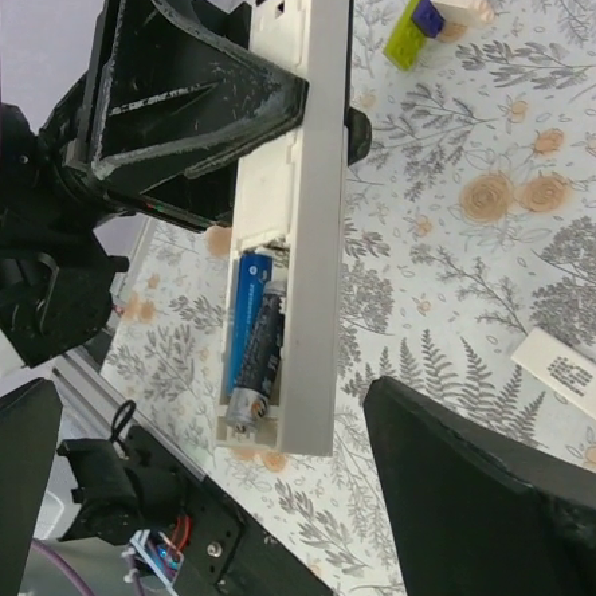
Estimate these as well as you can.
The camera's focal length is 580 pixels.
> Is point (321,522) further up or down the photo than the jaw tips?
down
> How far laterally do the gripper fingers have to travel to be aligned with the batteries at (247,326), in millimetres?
right: 10
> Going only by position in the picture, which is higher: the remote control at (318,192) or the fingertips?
the remote control at (318,192)
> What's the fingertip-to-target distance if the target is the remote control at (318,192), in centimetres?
6.5
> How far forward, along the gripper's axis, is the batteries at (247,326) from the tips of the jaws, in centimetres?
2.4
